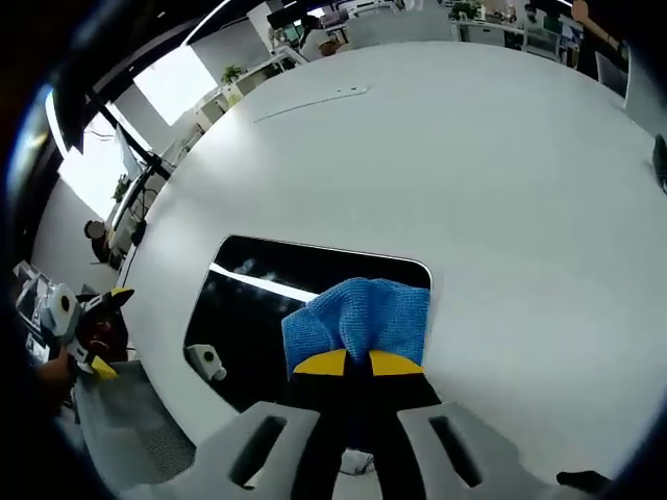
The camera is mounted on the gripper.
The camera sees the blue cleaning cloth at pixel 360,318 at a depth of 4 in.
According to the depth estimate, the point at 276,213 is 9 in from the camera.
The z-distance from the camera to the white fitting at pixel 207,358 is 7 in.
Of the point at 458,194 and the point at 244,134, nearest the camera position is the point at 458,194.
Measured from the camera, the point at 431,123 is 9 in away.
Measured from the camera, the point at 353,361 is 4 in away.
